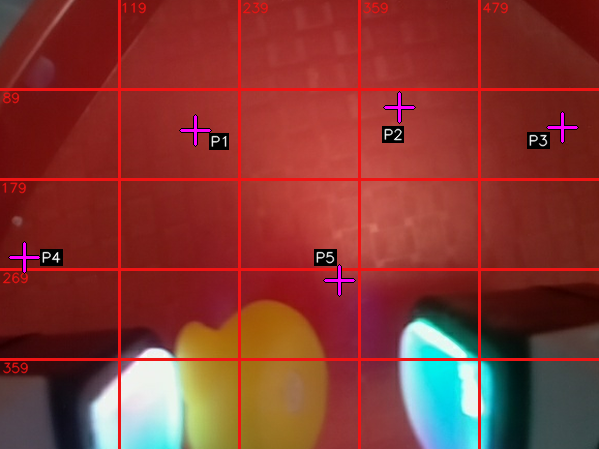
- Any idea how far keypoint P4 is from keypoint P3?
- Approximately 172 millimeters
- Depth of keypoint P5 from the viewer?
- Approximately 99 millimeters
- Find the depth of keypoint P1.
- Approximately 101 millimeters
